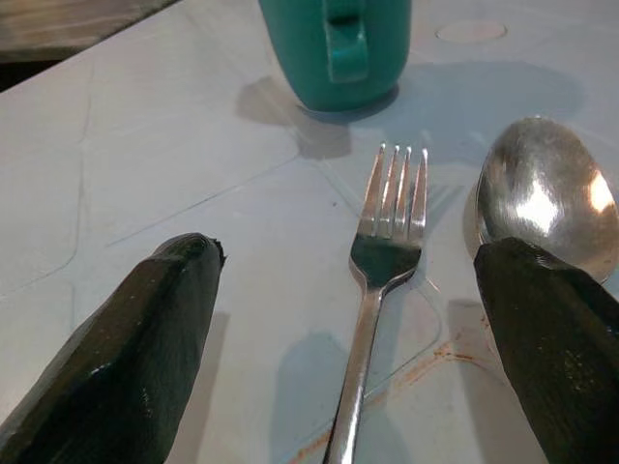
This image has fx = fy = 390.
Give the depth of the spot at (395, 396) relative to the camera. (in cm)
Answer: 10
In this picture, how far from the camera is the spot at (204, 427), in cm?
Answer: 10
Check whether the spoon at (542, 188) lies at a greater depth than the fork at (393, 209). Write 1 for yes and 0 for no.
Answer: 0
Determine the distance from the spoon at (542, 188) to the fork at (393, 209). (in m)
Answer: 0.05
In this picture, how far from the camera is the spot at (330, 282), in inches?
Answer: 5
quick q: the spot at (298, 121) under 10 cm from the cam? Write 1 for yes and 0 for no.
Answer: 0
